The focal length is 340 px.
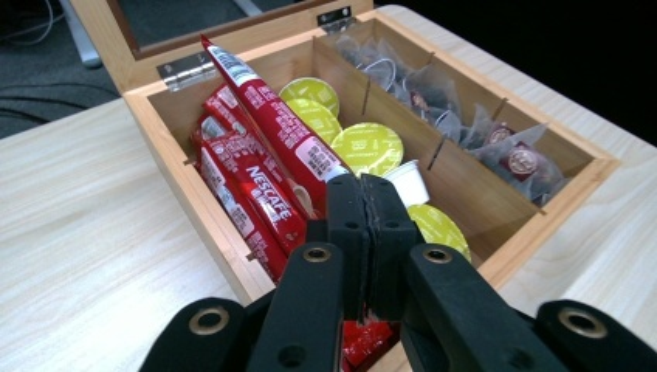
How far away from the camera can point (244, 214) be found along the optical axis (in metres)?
0.171

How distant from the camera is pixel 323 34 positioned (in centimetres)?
28.5

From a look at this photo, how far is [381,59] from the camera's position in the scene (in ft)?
0.918

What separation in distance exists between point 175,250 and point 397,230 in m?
0.200

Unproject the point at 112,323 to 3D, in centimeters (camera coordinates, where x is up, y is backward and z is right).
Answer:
(-8.3, -20.2, -13.1)

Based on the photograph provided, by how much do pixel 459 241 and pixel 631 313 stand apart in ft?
0.452

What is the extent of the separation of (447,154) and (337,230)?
160mm

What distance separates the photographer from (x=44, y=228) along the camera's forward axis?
237mm

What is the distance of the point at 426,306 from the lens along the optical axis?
0.211 feet

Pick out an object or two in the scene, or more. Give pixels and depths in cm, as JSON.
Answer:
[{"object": "white capsule", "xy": [408, 182], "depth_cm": 21.7}]

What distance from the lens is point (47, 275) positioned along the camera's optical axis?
21.8cm

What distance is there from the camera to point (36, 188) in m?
0.258

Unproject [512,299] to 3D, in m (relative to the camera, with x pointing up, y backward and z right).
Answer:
(-0.078, -0.228, 0.125)

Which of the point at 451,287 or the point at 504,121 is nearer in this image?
the point at 451,287

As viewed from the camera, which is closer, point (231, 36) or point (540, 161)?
point (540, 161)

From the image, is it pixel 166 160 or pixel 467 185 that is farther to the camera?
pixel 467 185

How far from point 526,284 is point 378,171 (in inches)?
5.19

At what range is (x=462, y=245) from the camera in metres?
0.208
